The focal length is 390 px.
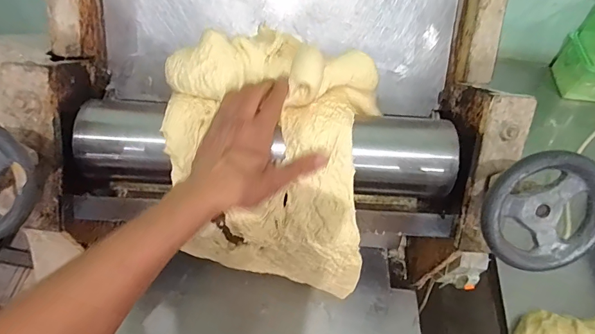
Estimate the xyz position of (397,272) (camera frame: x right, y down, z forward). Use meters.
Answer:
(0.191, 0.203, 0.741)

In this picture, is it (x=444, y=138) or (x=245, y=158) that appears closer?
(x=245, y=158)

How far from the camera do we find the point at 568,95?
942mm

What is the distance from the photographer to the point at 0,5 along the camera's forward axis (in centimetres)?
112.8

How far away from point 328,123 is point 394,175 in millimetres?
115

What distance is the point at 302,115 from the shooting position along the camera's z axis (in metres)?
0.501

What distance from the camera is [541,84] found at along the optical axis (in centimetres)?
95.8

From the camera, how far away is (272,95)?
0.468 m

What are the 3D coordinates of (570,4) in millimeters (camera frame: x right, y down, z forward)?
(596, -355, 846)

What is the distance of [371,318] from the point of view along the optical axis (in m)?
0.696

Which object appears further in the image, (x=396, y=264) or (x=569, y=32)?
(x=569, y=32)

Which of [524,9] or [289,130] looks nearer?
[289,130]

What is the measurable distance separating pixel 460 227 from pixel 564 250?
122mm

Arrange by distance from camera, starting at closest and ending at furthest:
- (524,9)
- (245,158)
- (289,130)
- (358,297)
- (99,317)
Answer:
(99,317) → (245,158) → (289,130) → (358,297) → (524,9)

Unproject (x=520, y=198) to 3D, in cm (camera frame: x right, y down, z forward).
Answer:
(21.8, 3.0, 37.7)

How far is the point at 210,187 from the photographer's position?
0.387m

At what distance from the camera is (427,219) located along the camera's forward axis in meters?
0.516

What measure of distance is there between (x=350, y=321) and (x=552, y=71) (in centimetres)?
77.5

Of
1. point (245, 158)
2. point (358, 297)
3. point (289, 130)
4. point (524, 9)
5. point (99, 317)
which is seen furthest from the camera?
point (524, 9)

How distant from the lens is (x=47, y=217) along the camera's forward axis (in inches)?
18.71

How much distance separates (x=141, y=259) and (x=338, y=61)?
0.348 m

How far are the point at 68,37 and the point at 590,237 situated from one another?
2.127 ft

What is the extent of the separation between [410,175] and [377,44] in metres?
0.215
